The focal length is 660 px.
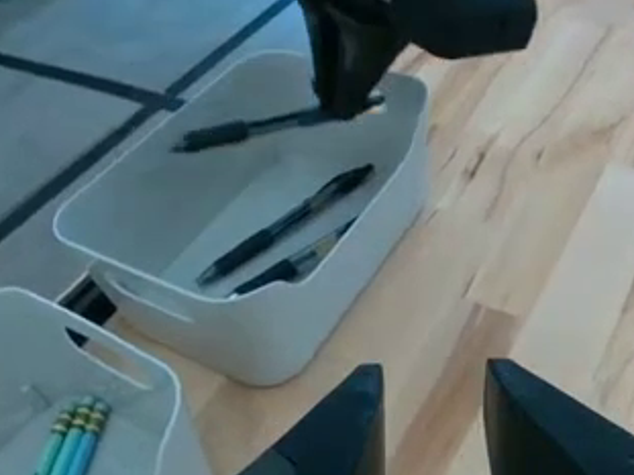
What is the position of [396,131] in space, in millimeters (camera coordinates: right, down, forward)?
(52, -68, 430)

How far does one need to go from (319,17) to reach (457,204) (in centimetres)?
15.2

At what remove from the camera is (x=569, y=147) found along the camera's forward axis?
0.454 m

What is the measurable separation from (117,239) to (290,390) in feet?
0.451

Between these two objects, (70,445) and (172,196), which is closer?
(70,445)

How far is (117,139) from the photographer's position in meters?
2.170

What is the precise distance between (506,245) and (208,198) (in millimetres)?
198

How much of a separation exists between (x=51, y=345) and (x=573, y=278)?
0.924ft

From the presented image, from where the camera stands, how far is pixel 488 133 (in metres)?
0.481

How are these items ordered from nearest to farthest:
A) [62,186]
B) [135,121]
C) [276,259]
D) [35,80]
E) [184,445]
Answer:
[184,445]
[276,259]
[62,186]
[135,121]
[35,80]

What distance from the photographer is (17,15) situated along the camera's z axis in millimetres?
3042

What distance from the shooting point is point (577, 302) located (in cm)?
35.6

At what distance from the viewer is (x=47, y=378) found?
348mm

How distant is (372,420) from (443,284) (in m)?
0.310

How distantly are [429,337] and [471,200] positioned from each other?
0.376ft

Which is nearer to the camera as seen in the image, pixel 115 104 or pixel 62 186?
pixel 62 186

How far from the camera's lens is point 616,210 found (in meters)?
0.401

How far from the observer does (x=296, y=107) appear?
462mm

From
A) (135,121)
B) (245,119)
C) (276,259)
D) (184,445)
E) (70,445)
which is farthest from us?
(135,121)

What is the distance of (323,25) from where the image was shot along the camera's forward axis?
0.356 metres

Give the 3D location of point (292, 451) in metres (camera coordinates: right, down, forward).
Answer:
(-0.003, 0.024, 0.073)

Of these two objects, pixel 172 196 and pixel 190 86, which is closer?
pixel 172 196

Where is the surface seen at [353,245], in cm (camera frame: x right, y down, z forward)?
(2.0, 0.5, 35.7)
